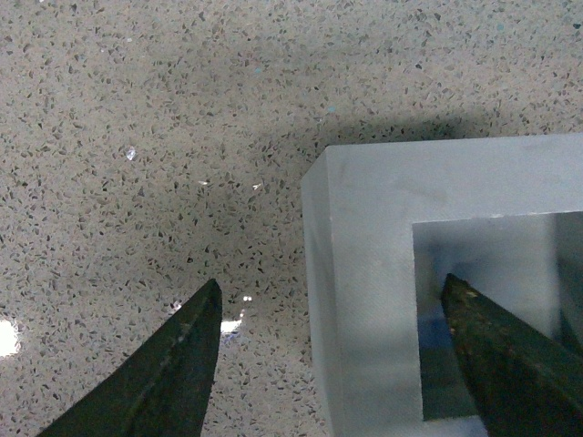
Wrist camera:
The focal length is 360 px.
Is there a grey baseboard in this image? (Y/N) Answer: N.
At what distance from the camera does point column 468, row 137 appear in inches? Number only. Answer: 6.6
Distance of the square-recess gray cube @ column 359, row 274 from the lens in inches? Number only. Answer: 3.4
